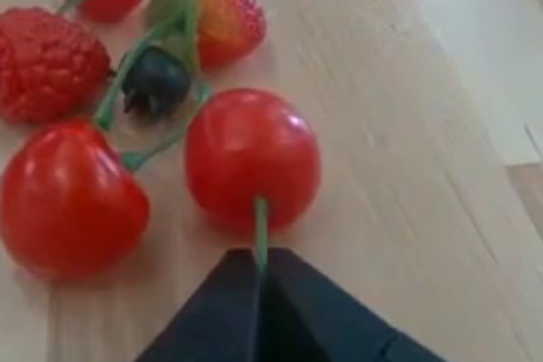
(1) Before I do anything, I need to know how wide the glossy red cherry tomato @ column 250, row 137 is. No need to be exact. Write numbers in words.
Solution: two centimetres
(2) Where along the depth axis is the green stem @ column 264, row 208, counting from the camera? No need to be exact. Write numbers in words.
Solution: eleven centimetres
